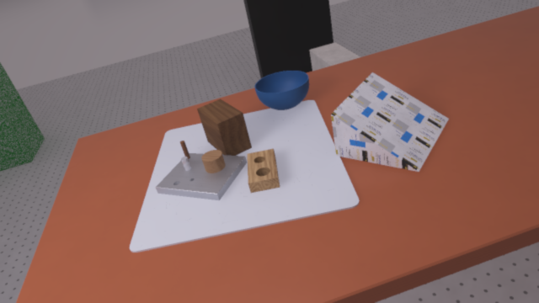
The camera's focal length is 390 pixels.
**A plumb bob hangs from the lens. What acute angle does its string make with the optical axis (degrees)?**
59

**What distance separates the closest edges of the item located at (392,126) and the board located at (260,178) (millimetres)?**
89

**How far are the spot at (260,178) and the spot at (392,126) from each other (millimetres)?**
201

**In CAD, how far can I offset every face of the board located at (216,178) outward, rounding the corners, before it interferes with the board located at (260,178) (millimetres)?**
5

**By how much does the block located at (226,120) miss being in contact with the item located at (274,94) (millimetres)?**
78

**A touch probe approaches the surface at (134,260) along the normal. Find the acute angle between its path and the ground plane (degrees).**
90

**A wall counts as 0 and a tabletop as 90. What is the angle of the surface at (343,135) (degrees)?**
0

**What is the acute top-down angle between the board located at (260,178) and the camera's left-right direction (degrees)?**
86

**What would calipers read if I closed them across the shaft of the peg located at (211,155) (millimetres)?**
31

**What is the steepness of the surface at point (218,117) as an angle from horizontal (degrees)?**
1

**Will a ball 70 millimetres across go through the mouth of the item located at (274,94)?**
Yes.

